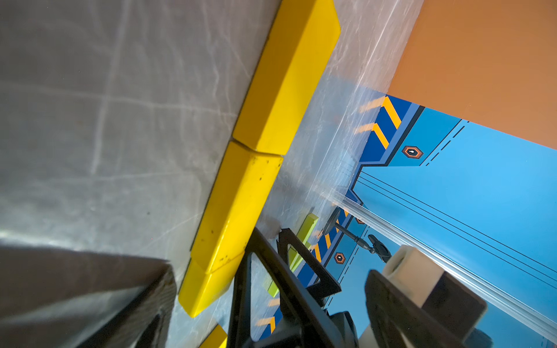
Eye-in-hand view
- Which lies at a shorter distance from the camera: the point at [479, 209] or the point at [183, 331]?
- The point at [183, 331].
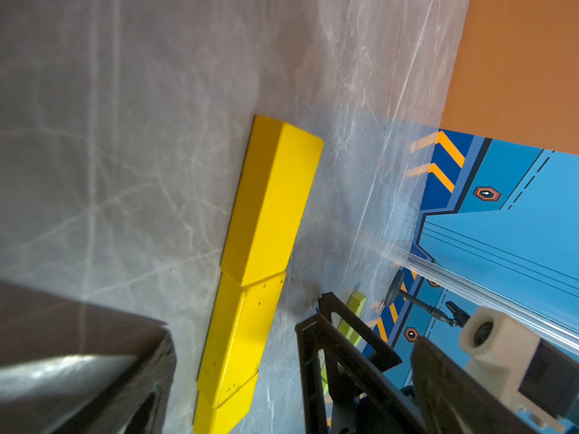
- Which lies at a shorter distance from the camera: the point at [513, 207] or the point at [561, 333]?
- The point at [513, 207].
